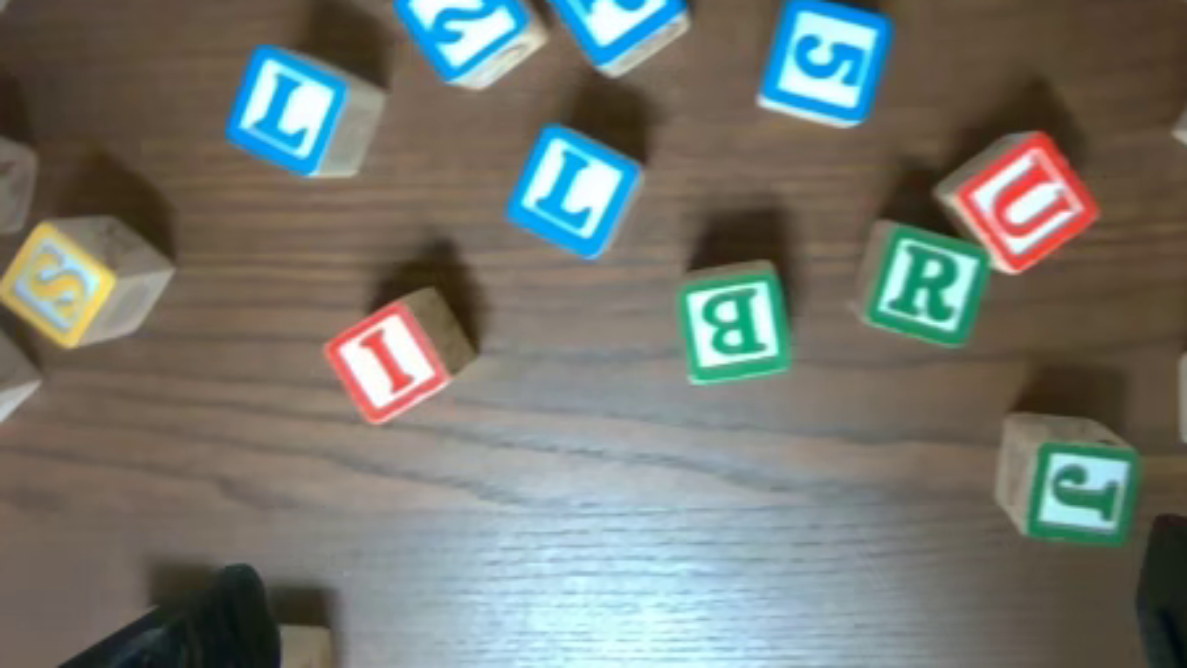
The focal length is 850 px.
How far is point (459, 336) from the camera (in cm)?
28.3
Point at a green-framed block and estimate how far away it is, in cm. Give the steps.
Location: (734, 331)
Edge pixels: (725, 269), (743, 377)
Size in pixels = sqrt((743 - 725)^2 + (377 - 269)^2) = 109 px
True size: about 3.3 cm
Depth = focal length * true size / size in pixels = 850 * 3.3 / 109 = 25.7 cm
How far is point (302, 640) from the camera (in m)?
0.300
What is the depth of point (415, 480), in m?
0.298
